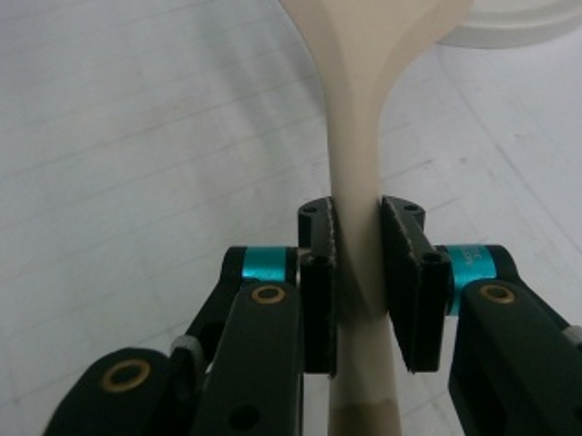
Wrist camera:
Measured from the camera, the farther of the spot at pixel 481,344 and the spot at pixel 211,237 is the spot at pixel 211,237.
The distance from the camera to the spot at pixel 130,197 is 153 millimetres.
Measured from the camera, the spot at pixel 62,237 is 147 millimetres away.
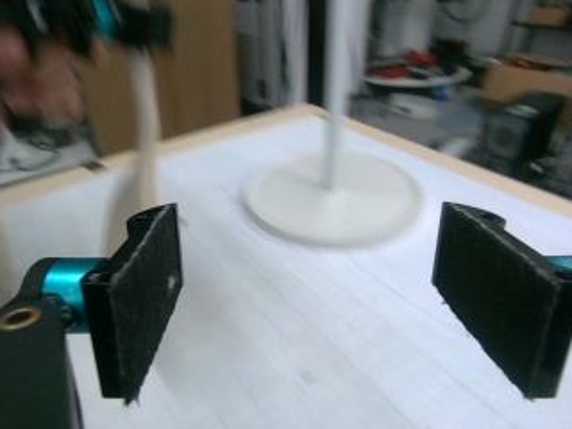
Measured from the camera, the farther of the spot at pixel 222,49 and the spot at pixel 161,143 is the spot at pixel 222,49.
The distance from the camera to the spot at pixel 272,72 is 2112 millimetres.
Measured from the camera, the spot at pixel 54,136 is 2069 millimetres away.
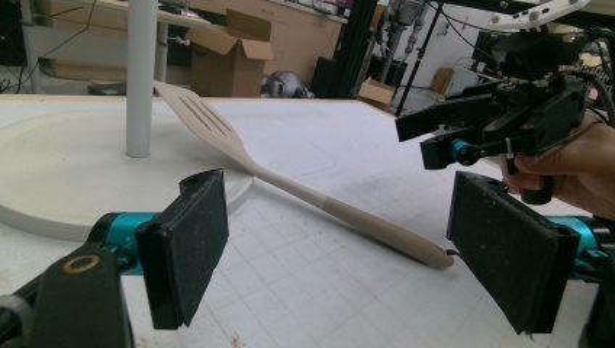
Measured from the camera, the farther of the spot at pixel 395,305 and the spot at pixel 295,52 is the spot at pixel 295,52.
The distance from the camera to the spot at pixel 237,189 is 272 millimetres.
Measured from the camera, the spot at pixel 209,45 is 2173 millimetres away.
